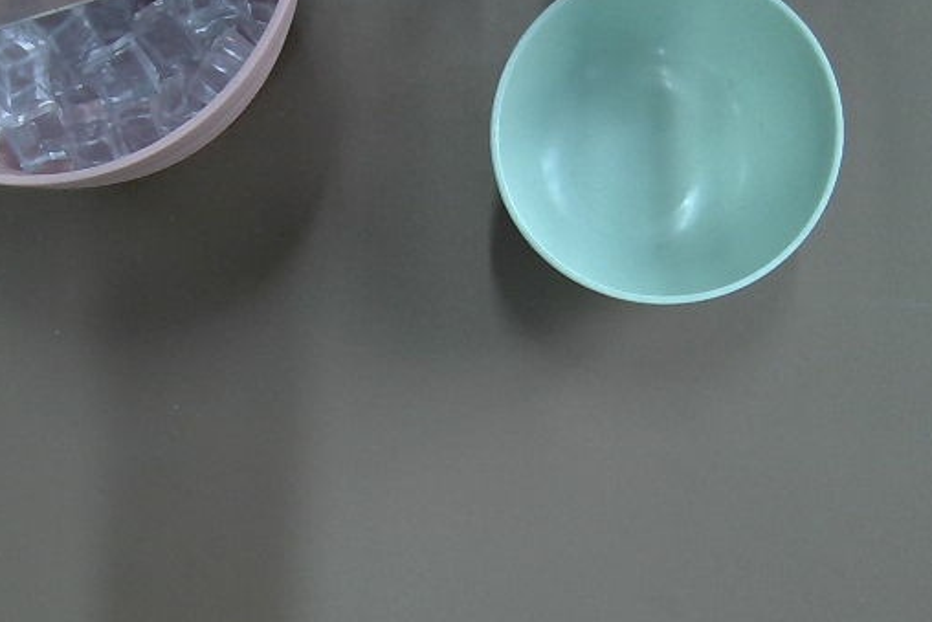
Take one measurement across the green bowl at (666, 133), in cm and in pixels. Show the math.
Actual size ≈ 13.8 cm
Opposite edges: (490, 132), (843, 132)
Size in pixels = 843 - 490 = 353 px
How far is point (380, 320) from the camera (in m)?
0.40
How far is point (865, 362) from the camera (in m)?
0.38
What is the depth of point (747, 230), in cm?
35.7
